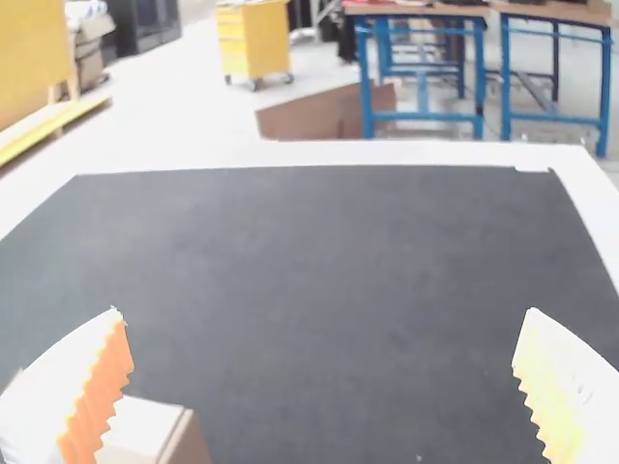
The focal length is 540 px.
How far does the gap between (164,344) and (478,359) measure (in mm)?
334

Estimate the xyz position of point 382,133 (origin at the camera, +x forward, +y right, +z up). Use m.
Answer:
(3.594, 0.452, 0.755)

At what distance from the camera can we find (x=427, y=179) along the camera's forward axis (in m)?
0.912

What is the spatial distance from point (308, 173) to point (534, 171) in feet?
1.402

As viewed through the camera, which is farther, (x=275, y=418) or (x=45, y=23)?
(x=45, y=23)

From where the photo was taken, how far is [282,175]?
97.7cm

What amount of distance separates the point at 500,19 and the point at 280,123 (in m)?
1.555

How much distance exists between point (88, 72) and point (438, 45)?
4.333m

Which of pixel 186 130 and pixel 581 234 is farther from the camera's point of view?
pixel 186 130

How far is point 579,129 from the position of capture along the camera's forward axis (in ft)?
11.562

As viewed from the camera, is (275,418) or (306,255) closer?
(275,418)

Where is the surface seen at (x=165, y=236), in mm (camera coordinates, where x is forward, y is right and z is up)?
(793, -231, 11)

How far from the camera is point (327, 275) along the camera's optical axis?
664mm

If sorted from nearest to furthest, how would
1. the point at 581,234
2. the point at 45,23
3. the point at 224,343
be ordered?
the point at 224,343
the point at 581,234
the point at 45,23

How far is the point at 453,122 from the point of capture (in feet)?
12.276

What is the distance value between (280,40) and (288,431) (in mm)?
5104

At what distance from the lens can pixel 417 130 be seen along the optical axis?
3616 mm

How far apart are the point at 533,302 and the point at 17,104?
5.684 metres

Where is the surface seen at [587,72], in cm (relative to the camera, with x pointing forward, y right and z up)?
(512.6, 314.8, 198.7)

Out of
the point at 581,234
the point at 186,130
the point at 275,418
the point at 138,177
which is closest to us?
the point at 275,418

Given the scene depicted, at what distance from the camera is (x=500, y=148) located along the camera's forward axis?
1046mm

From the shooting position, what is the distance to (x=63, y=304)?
0.639 metres

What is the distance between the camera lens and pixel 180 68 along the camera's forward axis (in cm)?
657.1
